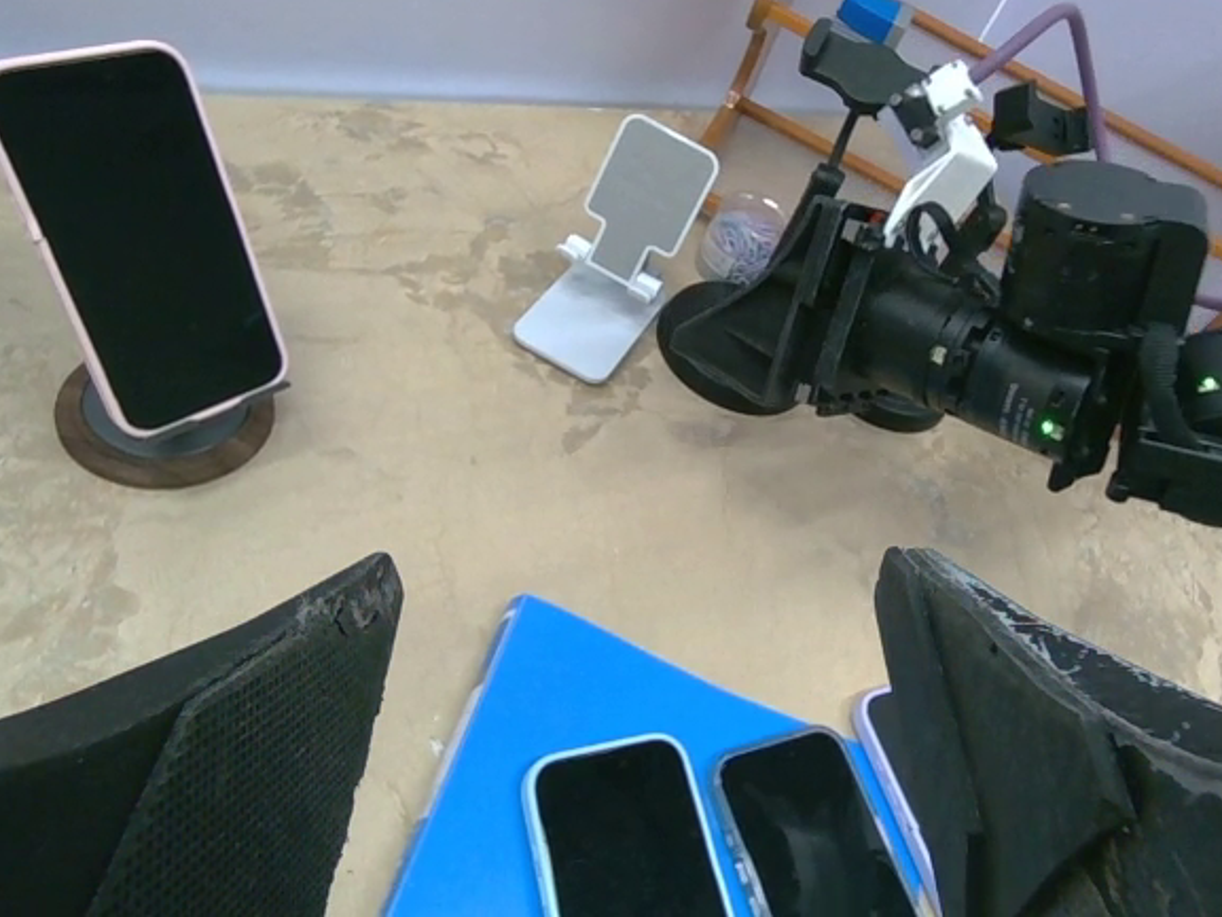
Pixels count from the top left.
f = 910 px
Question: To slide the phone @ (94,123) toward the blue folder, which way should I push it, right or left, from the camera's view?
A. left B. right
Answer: B.

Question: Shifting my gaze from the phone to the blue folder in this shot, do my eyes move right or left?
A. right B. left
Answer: A.

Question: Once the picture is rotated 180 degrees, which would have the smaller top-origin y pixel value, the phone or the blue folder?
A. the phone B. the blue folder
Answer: B.

